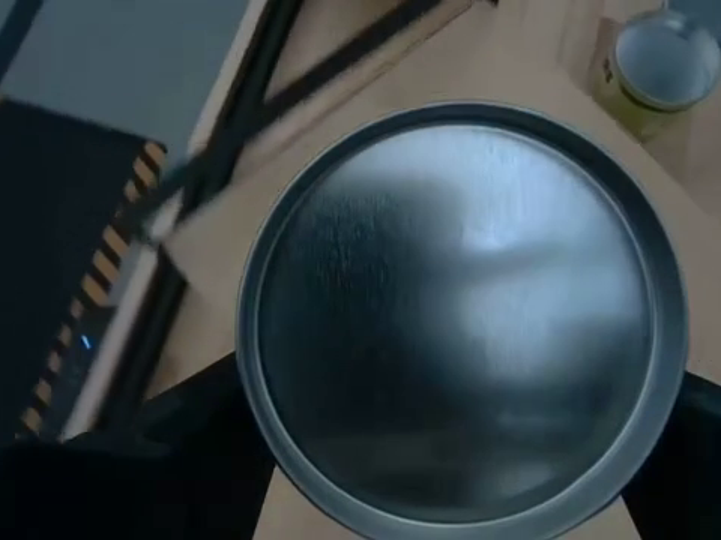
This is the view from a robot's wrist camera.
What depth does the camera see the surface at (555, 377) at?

From the viewpoint of this photo, the surface at (555, 377) is 72 mm away.

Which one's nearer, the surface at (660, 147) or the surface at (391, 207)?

Checking the surface at (660, 147) against the surface at (391, 207), the one with less depth is the surface at (391, 207).

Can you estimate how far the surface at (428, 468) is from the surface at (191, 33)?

Straight-line distance, the surface at (191, 33) to the surface at (428, 468): 1552 mm.

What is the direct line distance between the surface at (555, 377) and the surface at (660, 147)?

The vector from the surface at (555, 377) to the surface at (660, 147) has a length of 386 mm.

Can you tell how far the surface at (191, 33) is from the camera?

Seen from the camera, the surface at (191, 33) lies at a depth of 1384 mm.

